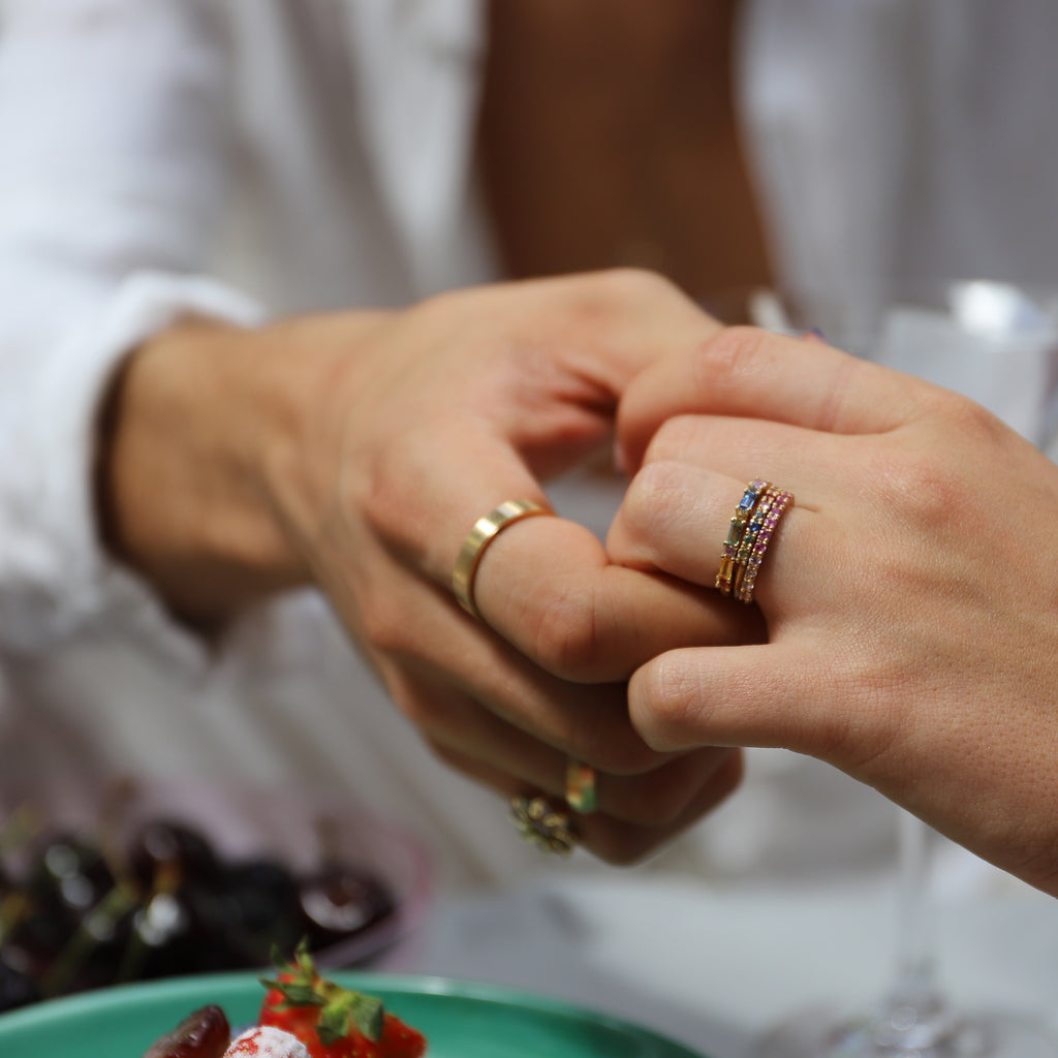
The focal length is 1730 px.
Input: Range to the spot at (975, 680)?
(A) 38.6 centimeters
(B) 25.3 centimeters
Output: (B)
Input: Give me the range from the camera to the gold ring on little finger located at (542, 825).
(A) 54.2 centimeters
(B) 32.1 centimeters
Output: (B)
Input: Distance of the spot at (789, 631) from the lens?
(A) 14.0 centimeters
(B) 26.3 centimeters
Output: (B)
